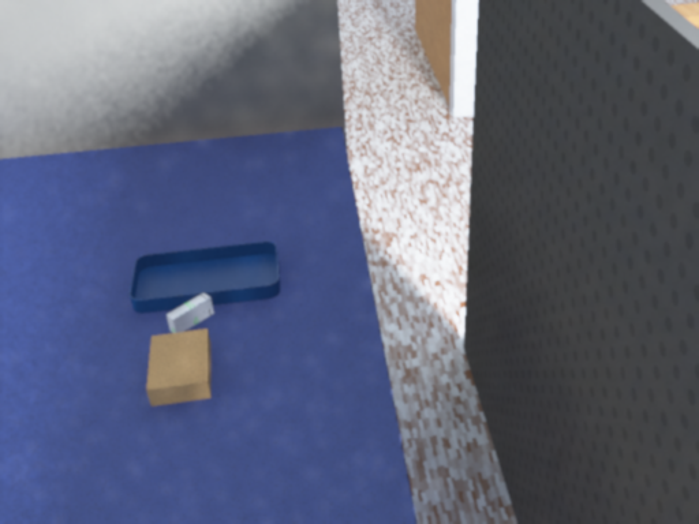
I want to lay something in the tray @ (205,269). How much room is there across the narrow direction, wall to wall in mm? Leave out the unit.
109
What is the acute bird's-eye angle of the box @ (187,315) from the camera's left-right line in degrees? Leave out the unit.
45
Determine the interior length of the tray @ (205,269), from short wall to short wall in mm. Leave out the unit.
213
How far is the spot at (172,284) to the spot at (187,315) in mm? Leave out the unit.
109
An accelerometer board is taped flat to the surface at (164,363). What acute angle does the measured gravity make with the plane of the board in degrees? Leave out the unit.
90
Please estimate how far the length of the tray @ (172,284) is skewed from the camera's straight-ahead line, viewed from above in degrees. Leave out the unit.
86
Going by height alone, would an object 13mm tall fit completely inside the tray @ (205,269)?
Yes
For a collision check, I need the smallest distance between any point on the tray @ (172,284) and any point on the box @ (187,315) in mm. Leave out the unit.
6
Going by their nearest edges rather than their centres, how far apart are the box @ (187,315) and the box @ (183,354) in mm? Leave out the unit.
27
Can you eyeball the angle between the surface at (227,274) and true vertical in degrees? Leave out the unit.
90
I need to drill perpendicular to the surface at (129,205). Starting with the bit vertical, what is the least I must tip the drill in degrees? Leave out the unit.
0
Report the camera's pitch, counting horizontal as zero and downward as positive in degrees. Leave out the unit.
37
